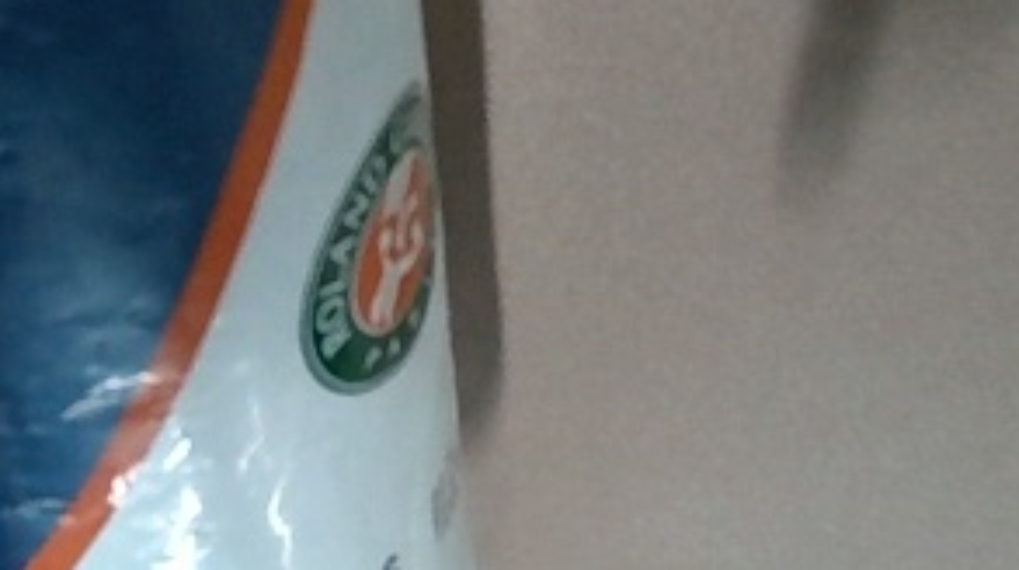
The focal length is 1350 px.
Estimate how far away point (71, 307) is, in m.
0.105
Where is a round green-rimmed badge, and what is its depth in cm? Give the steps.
Pixel: (366, 293)
Edges: (340, 392), (423, 101)
Size in the image = sqrt((423 - 340)^2 + (392 - 101)^2) = 303 px
Real size ≈ 2.8 cm
Depth = focal length * real size / size in the image = 1350 * 2.8 / 303 = 12.5 cm
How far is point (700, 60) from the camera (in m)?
0.165
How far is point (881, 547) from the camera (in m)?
0.239
